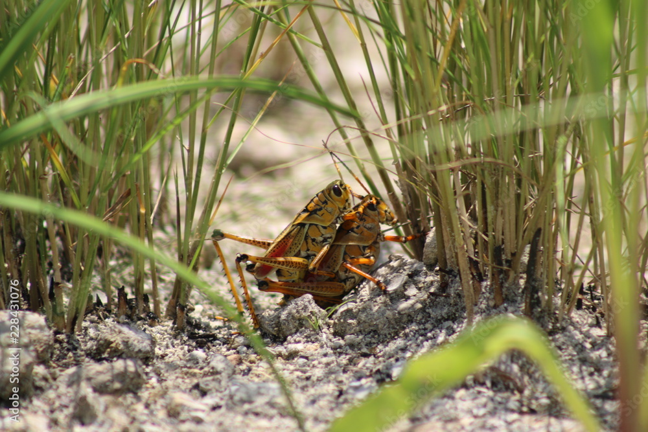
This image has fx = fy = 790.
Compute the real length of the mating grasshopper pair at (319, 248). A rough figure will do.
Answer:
Approx. 0.07 metres
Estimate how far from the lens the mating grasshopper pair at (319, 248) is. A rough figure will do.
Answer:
Approx. 0.31 metres
